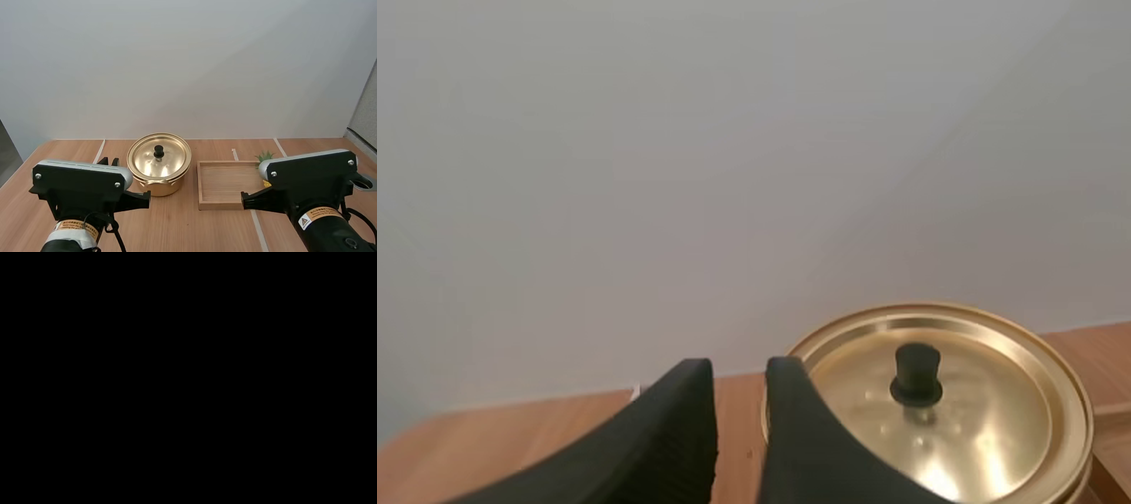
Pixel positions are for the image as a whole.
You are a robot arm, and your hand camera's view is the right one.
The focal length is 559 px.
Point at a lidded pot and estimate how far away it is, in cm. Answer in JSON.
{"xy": [953, 414], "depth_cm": 28.7}
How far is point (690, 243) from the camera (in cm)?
47.3
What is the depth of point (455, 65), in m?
0.42
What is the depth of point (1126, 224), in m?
0.49
